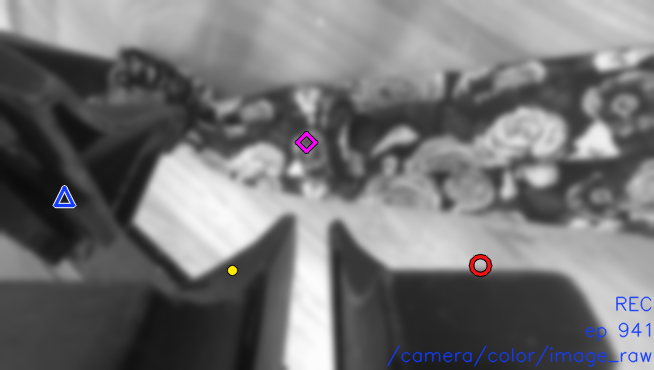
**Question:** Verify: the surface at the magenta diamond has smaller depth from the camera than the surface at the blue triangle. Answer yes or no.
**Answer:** no

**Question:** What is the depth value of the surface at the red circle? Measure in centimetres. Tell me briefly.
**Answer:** 17.2 centimetres, roughly.

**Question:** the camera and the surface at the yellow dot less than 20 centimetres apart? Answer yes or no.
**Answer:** yes

